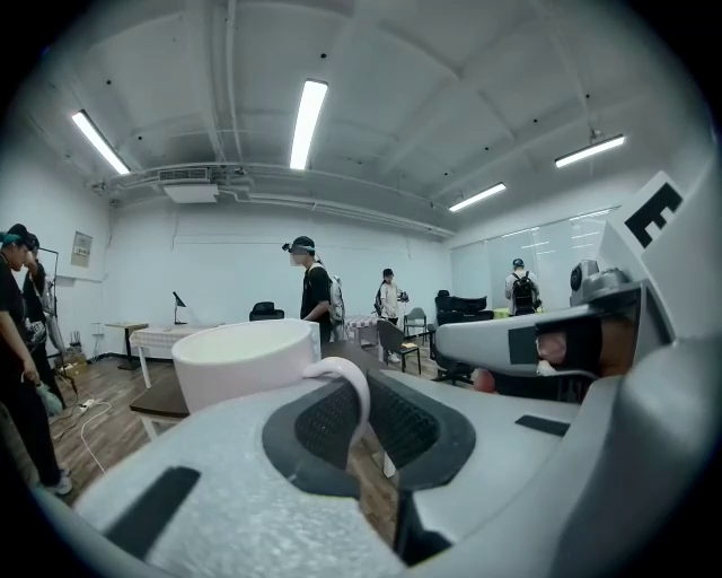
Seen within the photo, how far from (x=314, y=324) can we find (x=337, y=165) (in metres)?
3.277

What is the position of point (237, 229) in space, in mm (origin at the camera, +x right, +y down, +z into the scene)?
(-2174, -1018, 2534)

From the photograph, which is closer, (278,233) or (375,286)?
(278,233)

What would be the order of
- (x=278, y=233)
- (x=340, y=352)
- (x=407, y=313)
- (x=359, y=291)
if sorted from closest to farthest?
(x=340, y=352)
(x=278, y=233)
(x=359, y=291)
(x=407, y=313)

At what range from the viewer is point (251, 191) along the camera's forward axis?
2.228 m

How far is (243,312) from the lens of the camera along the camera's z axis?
2.551 metres

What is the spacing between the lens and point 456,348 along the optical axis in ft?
0.355

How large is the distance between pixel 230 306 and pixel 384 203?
3.674m

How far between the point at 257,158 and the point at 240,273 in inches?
79.36

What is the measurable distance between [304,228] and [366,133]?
198.6 cm

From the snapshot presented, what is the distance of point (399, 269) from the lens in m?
3.942

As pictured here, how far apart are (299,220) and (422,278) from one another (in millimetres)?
3182

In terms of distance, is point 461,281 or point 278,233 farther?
point 461,281

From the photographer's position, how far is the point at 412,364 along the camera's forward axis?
2.495 meters

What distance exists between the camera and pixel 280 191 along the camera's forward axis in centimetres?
263.4

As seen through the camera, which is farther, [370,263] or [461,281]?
[461,281]

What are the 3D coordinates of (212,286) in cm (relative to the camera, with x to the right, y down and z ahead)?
(-249.3, -2.2, 233.5)

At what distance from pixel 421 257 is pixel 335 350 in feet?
12.212

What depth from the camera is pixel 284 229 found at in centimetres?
290.2

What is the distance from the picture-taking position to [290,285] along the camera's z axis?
292.4 centimetres

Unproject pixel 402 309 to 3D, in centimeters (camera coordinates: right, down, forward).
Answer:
(96.7, 52.9, 392.9)

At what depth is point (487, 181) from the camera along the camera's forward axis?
2.964m

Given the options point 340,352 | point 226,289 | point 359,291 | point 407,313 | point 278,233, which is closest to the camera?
point 340,352
